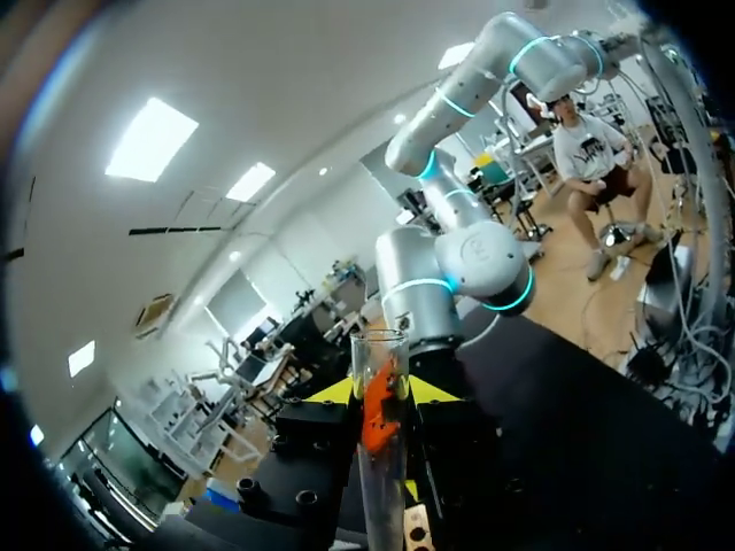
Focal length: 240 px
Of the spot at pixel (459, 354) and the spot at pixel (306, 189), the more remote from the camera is the spot at pixel (306, 189).
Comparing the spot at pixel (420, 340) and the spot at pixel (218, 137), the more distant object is the spot at pixel (218, 137).
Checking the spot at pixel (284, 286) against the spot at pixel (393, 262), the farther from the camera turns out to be the spot at pixel (284, 286).
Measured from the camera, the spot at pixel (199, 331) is 4.6 m away.
